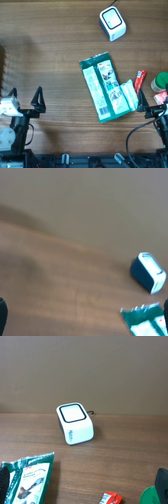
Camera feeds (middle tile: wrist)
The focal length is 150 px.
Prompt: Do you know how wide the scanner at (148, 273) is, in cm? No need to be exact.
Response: about 13 centimeters

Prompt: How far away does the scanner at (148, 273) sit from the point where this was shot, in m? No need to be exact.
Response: about 0.50 meters

